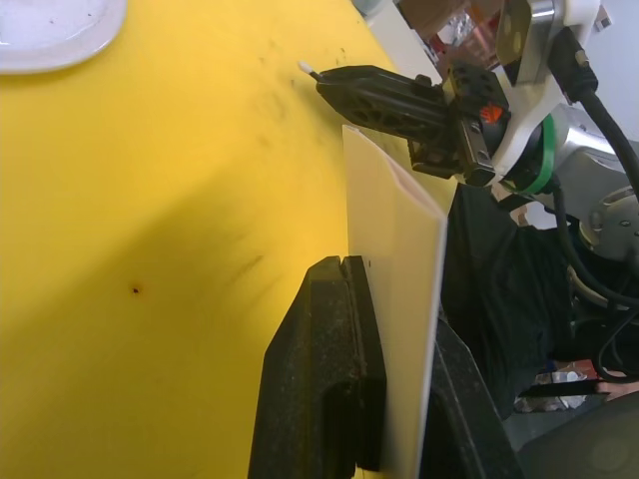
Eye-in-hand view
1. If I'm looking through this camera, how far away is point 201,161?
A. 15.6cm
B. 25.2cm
A.
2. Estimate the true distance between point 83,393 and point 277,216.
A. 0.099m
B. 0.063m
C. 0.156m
A.
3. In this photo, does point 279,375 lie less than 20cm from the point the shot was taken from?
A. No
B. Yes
B.
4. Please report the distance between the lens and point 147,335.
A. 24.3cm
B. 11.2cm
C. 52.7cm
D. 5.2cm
B.
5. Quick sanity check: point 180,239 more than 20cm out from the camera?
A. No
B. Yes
A.
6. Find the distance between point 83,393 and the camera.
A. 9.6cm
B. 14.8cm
A.
